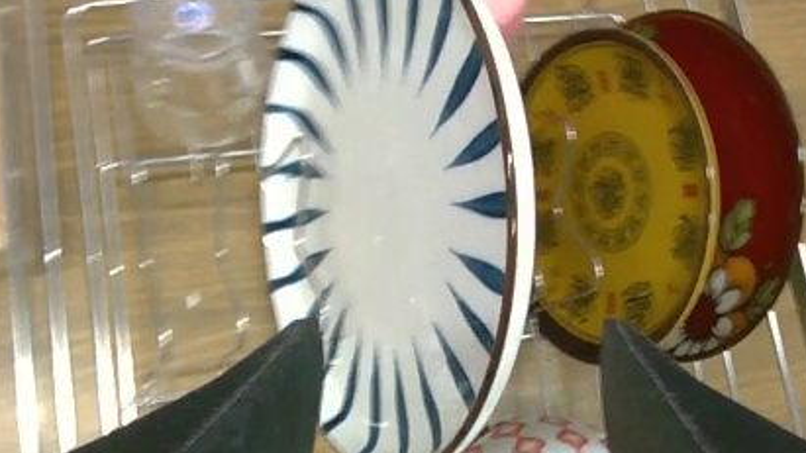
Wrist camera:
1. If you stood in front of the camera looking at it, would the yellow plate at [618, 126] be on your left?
yes
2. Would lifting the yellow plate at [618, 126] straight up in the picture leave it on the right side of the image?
yes
